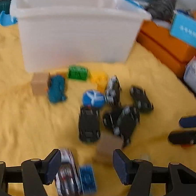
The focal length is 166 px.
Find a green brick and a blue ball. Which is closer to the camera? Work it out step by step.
Green brick: at (77, 72), depth ≈ 29.6 cm
Blue ball: at (93, 97), depth ≈ 26.7 cm
Compare the depths: 26.7 < 29.6
Closer: blue ball
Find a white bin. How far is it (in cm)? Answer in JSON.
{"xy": [75, 31], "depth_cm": 26.1}
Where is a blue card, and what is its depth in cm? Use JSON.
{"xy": [189, 32], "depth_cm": 30.1}
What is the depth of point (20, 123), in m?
0.226
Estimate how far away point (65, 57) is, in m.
0.302
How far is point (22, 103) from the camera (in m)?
0.249
